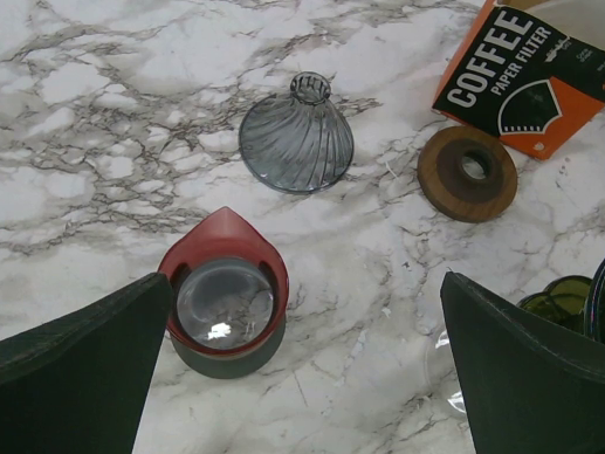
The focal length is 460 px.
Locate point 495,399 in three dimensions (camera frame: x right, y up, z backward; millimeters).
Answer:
(44, -40, -103)

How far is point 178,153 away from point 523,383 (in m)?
0.378

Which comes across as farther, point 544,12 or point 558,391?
point 544,12

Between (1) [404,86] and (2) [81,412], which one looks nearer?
(2) [81,412]

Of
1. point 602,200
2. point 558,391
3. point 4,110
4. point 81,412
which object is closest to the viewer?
point 558,391

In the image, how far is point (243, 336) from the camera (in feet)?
0.881

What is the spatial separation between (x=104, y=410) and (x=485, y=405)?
9.0cm

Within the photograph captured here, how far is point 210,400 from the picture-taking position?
1.158 ft

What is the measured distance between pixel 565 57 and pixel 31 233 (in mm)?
460

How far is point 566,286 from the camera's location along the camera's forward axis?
25.7 centimetres

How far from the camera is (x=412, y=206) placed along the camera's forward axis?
16.94 inches

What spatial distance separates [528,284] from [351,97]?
250 millimetres

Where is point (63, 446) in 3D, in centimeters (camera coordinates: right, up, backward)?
(-4.7, -4.3, -9.2)

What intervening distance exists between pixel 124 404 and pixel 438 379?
316 millimetres

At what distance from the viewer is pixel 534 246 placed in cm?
43.2

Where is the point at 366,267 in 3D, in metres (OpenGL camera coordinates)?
(0.057, -0.036, -0.404)

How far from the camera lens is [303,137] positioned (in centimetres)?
43.9

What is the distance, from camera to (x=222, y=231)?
274 millimetres

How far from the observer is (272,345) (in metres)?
0.351

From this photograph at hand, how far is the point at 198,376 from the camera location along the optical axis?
0.358 m

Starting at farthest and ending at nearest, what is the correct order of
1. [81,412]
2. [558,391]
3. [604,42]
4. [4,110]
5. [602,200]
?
[602,200], [4,110], [604,42], [81,412], [558,391]

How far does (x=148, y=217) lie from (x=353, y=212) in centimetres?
18.0

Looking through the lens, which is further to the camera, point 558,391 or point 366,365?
point 366,365
